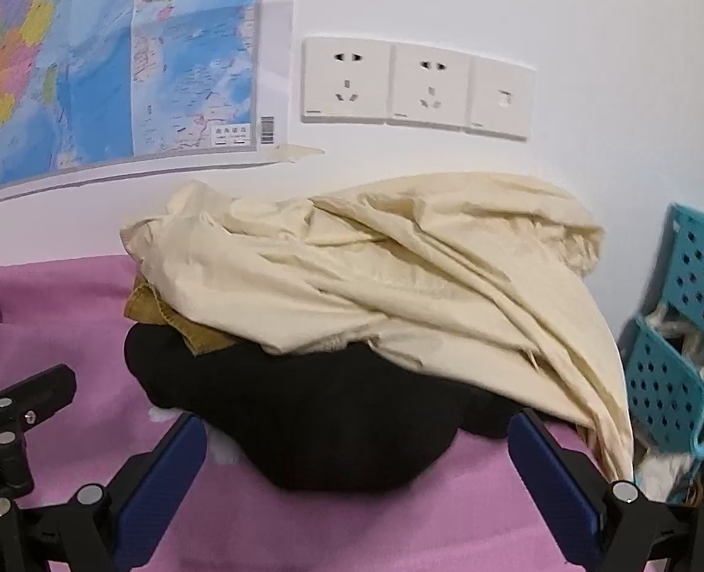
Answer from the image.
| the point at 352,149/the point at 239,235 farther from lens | The point at 352,149. |
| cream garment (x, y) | 384,271 |
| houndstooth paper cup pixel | Not visible. |
